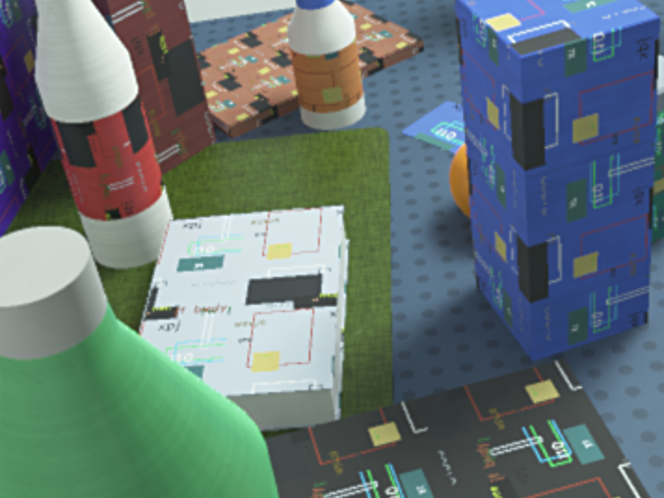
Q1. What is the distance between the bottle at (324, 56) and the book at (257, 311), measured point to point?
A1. 25.5cm

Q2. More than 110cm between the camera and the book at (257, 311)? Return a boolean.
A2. False

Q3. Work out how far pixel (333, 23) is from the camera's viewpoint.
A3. 86.2cm

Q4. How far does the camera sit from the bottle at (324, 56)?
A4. 86.9cm

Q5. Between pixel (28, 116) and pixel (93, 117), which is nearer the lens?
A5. Pixel (93, 117)

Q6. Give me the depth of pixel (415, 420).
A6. 62.4cm

